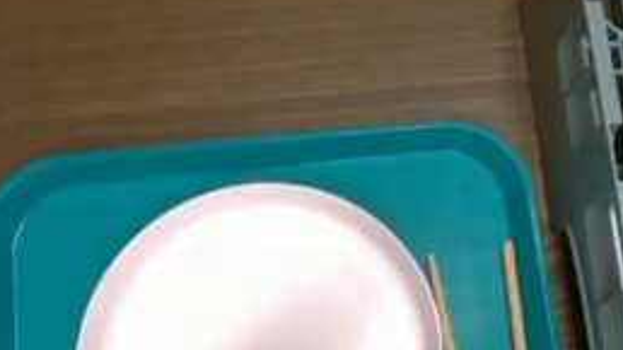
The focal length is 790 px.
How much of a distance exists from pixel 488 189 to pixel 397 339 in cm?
10.4

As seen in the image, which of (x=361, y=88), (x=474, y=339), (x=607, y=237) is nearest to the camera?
(x=607, y=237)

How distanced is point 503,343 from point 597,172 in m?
0.117

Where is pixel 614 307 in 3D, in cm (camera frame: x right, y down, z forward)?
(15.1, 6.7, 37.2)

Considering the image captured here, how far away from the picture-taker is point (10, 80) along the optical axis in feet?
1.635

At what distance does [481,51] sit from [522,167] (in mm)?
85

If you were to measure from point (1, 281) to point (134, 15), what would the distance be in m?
0.168

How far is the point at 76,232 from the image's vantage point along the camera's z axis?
0.469 m

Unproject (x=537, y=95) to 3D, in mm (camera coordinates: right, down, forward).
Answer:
(138, -49, 468)

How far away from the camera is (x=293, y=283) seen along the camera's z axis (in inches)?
17.69

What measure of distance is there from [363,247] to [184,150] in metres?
0.112

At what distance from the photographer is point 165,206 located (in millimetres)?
470

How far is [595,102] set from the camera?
0.380 m

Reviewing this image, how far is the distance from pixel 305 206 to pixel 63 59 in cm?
16.7

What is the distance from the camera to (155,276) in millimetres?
453

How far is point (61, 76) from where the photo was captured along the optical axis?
49.8 cm

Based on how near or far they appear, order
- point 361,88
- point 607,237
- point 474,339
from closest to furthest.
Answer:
point 607,237 → point 474,339 → point 361,88

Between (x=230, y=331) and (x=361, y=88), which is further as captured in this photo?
(x=361, y=88)

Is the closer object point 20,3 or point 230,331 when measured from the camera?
point 230,331

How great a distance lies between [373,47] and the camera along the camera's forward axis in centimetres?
49.1

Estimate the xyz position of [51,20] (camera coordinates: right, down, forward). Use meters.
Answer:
(-0.146, -0.089, 0.507)

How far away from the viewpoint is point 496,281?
1.457ft

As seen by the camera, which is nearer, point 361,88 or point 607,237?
point 607,237
